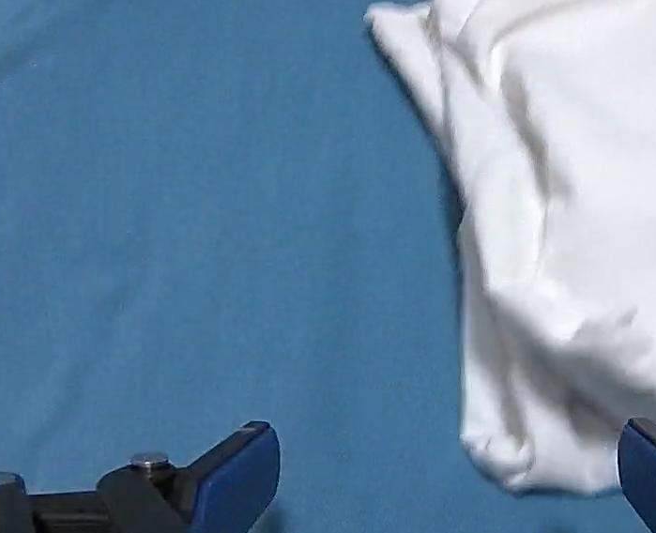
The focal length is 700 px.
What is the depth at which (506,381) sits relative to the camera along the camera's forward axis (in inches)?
8.47

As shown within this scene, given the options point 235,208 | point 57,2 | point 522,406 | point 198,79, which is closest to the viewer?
point 522,406

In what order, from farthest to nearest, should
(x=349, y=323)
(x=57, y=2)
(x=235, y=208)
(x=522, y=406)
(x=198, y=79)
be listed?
1. (x=57, y=2)
2. (x=198, y=79)
3. (x=235, y=208)
4. (x=349, y=323)
5. (x=522, y=406)

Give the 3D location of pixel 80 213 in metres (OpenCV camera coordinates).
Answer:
(-0.102, -0.022, 0.274)

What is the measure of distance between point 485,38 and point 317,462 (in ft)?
0.723

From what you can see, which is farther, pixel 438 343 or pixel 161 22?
pixel 161 22

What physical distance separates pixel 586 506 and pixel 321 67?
0.810 feet

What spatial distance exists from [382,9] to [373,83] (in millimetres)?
59

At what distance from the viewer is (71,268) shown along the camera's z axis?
10.03 inches

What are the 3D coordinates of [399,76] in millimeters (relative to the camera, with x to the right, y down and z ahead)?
(34, -95, 340)

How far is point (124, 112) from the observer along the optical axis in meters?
0.321

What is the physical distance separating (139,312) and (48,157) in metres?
0.105

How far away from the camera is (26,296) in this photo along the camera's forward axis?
24.5 centimetres

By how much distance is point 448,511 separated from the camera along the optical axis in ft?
0.630

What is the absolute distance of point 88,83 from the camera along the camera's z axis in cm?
33.7

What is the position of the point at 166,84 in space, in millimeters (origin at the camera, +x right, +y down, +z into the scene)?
(-82, -90, 336)

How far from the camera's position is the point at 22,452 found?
0.203m

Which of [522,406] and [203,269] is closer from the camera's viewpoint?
[522,406]

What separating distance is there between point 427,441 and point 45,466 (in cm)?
12.0

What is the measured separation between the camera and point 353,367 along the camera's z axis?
0.227 meters

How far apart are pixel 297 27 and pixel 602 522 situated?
0.299m

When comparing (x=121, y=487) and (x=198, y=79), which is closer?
(x=121, y=487)

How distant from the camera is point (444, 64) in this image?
32.1 cm
